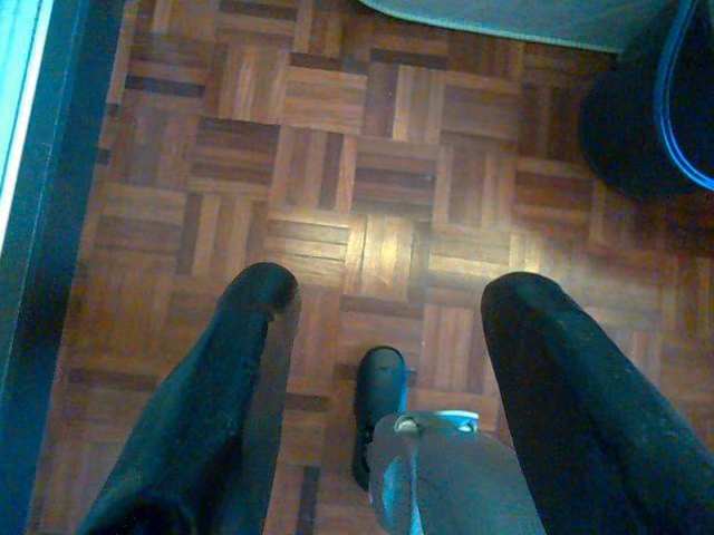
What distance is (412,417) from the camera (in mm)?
388

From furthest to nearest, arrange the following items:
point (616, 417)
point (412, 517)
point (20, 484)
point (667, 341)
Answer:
point (667, 341) > point (20, 484) > point (412, 517) > point (616, 417)

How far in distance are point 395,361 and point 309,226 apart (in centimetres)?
23.1

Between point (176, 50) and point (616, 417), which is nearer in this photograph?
point (616, 417)

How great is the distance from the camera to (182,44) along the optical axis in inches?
27.46

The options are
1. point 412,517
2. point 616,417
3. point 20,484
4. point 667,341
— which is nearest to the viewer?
point 616,417

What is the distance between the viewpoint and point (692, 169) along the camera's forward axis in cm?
49.9

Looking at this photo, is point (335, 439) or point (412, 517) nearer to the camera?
point (412, 517)

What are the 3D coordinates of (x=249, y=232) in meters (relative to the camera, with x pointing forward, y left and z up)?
(0.668, 0.160, 0.053)

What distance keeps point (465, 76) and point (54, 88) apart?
0.58 meters

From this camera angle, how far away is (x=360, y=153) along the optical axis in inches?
27.17

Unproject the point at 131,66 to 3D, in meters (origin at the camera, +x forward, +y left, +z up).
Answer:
(0.691, 0.346, 0.309)

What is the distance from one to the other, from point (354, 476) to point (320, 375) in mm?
146

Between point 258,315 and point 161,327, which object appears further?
point 161,327

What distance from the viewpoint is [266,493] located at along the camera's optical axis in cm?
7.5

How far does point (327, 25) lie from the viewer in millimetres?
706

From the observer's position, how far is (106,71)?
0.67 metres

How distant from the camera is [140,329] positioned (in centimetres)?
64.3

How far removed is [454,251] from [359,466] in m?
0.33

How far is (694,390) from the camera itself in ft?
2.20

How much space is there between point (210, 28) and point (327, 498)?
720mm

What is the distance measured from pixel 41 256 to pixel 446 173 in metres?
0.57

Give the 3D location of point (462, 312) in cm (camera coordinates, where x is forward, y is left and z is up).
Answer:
(66.8, -15.2, -6.5)
